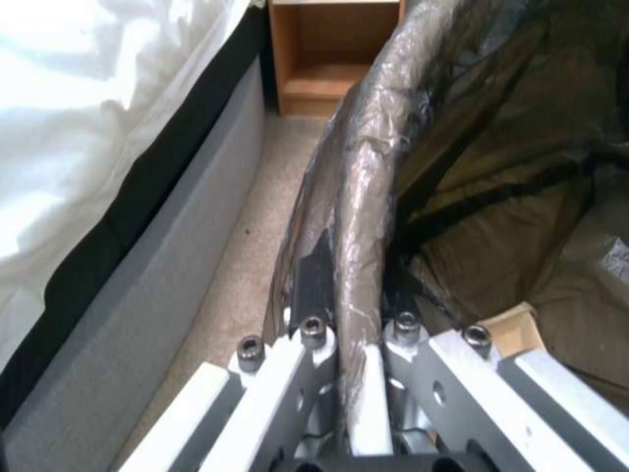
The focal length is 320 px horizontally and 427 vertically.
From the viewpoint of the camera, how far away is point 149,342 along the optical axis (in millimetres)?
559

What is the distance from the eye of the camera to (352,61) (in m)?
1.235

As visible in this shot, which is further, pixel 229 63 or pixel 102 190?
pixel 229 63

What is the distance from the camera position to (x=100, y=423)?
0.477 m

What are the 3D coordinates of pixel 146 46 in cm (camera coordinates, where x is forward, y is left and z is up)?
(34.7, 18.3, 15.7)

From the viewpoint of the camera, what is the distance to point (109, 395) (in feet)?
1.600

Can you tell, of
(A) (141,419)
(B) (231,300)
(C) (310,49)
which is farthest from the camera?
(C) (310,49)

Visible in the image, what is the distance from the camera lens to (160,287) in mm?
571

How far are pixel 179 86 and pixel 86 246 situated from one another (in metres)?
0.213

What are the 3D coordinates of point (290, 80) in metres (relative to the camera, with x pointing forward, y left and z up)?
(1.159, 0.083, 0.430)

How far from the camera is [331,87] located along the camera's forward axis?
1124mm

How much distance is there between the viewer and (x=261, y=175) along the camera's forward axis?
96.8 cm

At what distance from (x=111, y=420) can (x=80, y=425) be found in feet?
0.182

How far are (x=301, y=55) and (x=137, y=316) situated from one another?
40.21 inches

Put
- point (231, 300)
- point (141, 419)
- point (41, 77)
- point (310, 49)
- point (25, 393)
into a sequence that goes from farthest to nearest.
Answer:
point (310, 49) → point (231, 300) → point (141, 419) → point (25, 393) → point (41, 77)

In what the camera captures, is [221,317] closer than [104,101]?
No

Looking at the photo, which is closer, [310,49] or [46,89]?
[46,89]

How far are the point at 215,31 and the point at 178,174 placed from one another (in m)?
0.239

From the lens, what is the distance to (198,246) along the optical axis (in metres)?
0.676

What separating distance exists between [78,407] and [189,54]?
0.389 m

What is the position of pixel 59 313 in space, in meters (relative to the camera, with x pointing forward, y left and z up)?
(0.411, 0.329, -0.072)

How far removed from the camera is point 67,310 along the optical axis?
42.2cm

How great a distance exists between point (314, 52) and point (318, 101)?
269 mm
